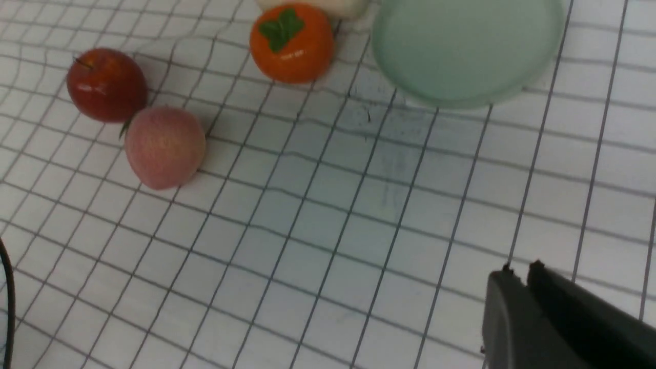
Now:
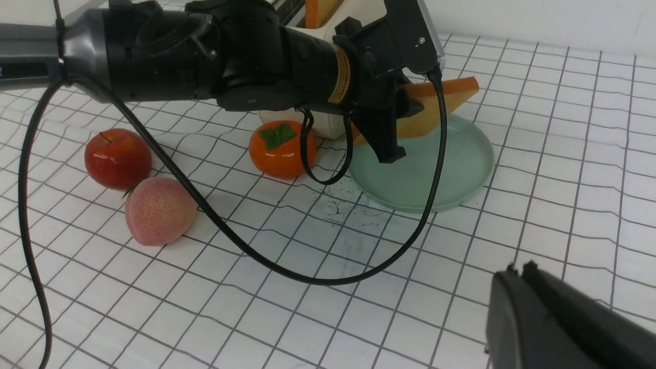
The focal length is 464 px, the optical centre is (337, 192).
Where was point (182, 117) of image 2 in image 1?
[169, 16]
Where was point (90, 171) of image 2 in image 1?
[79, 107]
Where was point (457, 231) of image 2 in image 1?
[520, 127]
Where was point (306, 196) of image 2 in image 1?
[329, 103]
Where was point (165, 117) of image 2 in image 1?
[150, 21]
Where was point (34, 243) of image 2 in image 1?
[44, 197]
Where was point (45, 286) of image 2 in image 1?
[65, 246]
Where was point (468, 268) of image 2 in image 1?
[538, 176]
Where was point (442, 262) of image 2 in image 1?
[503, 171]
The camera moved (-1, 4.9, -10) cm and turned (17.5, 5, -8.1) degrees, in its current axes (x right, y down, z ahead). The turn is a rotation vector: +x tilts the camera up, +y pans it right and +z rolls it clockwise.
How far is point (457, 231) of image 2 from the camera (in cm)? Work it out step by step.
Match in image 1: (520, 127)
Lens distortion: small
Without the rotation = (520, 127) rotated by (-17.5, -5, 8.1) degrees = (474, 293)
Shift in y = 293 − 231 = 62 px
Pixels from centre = 293 − 192 = 101 px
Depth = (focal length × move down − pixels from centre × move ahead) / shift = (464 × 4.9 − 101 × (-10)) / 62 = (2273.6 − (-1010)) / 62 = 3283.6 / 62 = 53.0 cm
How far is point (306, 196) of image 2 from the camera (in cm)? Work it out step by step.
Match in image 1: (329, 103)
Lens distortion: small
Without the rotation = (329, 103) rotated by (-17.5, -5, 8.1) degrees = (291, 242)
Shift in y = 242 − 196 = 46 px
Pixels from centre = 242 − 192 = 50 px
Depth = (focal length × move down − pixels from centre × move ahead) / shift = (464 × 4.9 − 50 × (-10)) / 46 = (2273.6 − (-500)) / 46 = 2773.6 / 46 = 60.3 cm
